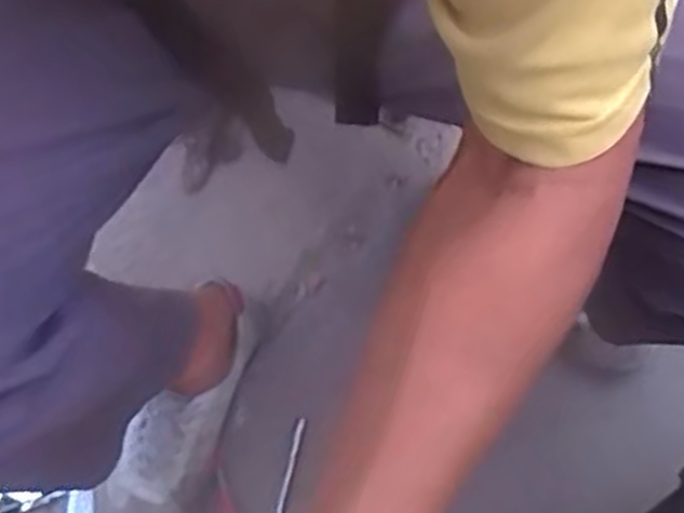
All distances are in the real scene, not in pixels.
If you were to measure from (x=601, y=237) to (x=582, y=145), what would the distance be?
44 millimetres

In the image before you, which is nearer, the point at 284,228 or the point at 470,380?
the point at 470,380

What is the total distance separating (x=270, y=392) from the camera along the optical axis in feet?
2.73

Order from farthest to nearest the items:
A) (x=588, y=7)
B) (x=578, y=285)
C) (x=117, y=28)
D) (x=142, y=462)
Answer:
(x=142, y=462) → (x=117, y=28) → (x=578, y=285) → (x=588, y=7)

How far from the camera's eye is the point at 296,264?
2.880 feet

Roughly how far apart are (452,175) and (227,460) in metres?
0.51

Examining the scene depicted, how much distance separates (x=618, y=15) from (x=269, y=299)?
2.030 feet

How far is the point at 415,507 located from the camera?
0.35m

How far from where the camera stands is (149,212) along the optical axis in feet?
2.94

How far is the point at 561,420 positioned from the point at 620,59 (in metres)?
0.60

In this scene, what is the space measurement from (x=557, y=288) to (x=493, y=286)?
0.03 metres

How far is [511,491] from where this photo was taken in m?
0.84

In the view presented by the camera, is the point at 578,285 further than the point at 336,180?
No

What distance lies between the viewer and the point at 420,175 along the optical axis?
2.948 ft

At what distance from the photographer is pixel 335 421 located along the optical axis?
32.77 inches

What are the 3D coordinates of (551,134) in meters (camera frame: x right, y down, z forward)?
(0.078, -0.046, 0.318)

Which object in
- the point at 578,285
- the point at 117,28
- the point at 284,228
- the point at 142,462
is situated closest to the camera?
the point at 578,285

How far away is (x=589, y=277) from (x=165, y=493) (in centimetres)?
54.6

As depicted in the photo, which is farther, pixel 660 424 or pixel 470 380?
pixel 660 424

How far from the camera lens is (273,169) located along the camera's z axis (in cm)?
89.2

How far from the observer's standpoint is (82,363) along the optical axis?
0.53 meters

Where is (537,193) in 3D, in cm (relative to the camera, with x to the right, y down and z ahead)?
(7.9, -2.5, 34.3)

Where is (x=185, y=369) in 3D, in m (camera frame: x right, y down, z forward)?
(-0.135, 0.098, 0.754)
